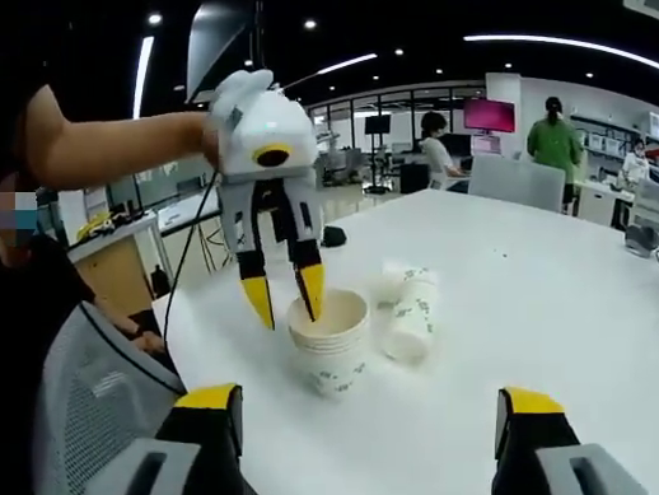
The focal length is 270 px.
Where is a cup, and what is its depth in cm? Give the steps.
Location: (331, 353)
Endpoints: (294, 342), (363, 342)
Size in pixels = 363 - 294 = 69 px
Actual size ~ 5.8 cm
Distance = focal length * actual size / size in pixels = 270 * 5.8 / 69 = 22.7 cm
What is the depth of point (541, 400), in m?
0.08
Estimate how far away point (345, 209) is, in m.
3.71
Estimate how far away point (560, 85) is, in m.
3.07
